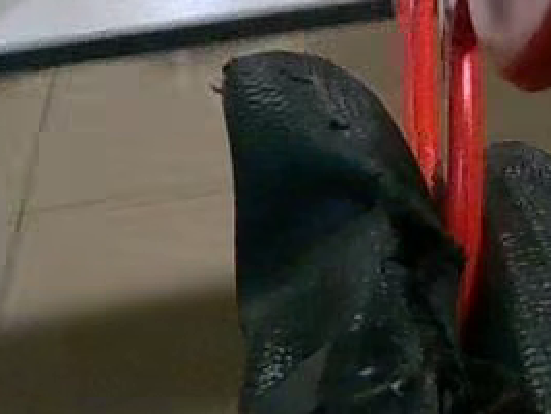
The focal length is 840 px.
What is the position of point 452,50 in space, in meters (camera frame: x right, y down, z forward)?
(0.019, -0.016, 0.087)

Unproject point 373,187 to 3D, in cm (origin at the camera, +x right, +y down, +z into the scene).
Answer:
(0.8, -0.2, 7.1)

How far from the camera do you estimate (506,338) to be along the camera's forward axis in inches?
2.59

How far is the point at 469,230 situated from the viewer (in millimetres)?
77

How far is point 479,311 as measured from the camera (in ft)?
0.233

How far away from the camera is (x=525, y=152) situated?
0.275ft

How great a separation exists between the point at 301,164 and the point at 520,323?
2.3 cm

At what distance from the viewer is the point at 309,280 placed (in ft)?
0.227

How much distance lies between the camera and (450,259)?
6.9 centimetres

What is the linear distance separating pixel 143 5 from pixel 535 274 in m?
0.376

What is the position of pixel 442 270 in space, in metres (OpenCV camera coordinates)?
(0.013, 0.005, 0.068)

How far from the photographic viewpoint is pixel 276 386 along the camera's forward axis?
0.064 m

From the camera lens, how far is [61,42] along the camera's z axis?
15.73 inches

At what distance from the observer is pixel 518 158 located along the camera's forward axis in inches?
3.26
